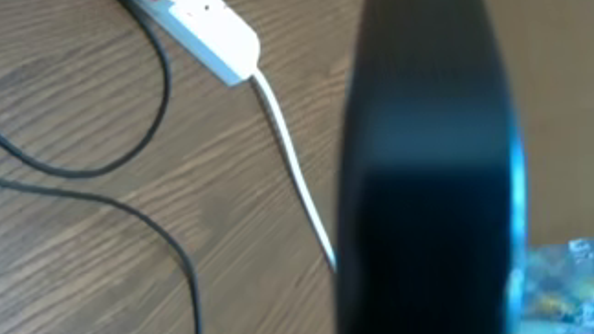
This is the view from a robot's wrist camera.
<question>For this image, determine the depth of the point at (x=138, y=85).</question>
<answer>Approximately 54.0 centimeters.</answer>
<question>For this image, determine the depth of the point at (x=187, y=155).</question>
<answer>Approximately 55.7 centimeters.</answer>
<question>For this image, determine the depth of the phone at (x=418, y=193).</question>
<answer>Approximately 4.0 centimeters.</answer>
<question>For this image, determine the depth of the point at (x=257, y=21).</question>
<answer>Approximately 67.6 centimeters.</answer>
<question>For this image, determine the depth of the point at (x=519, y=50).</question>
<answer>Approximately 86.5 centimeters.</answer>
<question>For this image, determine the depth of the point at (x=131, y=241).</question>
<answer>Approximately 49.3 centimeters.</answer>
